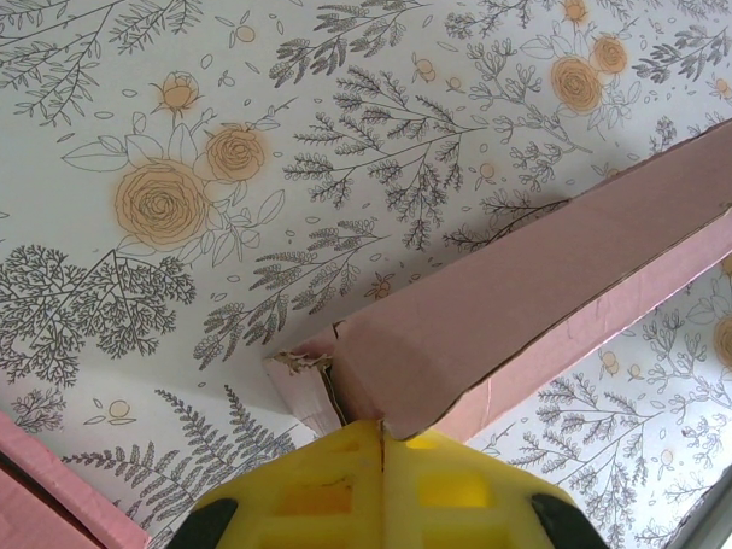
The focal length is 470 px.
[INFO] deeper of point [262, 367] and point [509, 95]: point [509, 95]
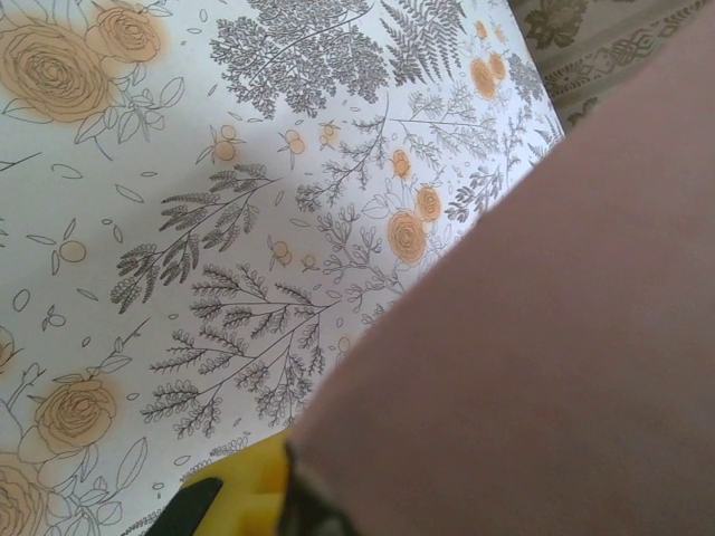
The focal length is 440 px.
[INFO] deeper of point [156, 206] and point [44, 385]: point [156, 206]
